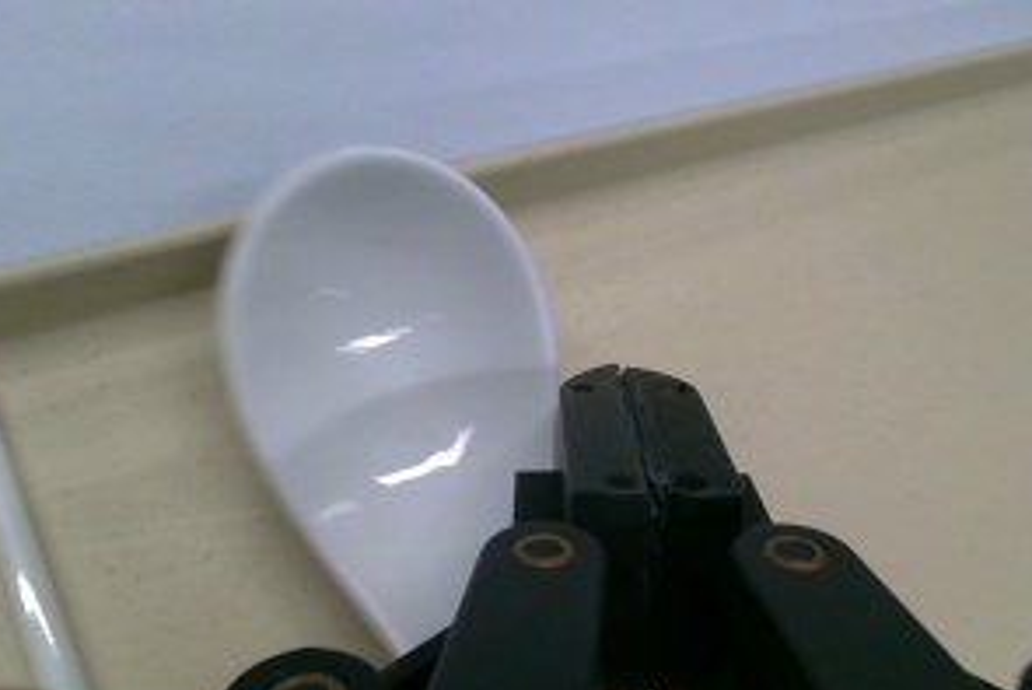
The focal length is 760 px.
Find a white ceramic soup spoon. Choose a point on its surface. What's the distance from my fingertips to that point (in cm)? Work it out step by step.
Where the fingertips would meet: pixel (610, 471), depth ≈ 11.4 cm
White ceramic soup spoon: pixel (390, 376), depth ≈ 11.2 cm
Forward = object depth - fingertip depth = 11.2 - 11.4 = -0.2 cm
Right of the fingertips ≈ -3.3 cm
Down from the fingertips ≈ -1.4 cm
Total distance = √(forward² + right² + down²) = √((-0.2)² + (-3.3)² + (-1.4)²) = 3.6 cm
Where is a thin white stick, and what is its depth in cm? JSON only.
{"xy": [15, 534], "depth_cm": 9.1}
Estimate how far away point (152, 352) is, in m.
0.103
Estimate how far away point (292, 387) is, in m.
0.107
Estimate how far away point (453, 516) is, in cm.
9.3
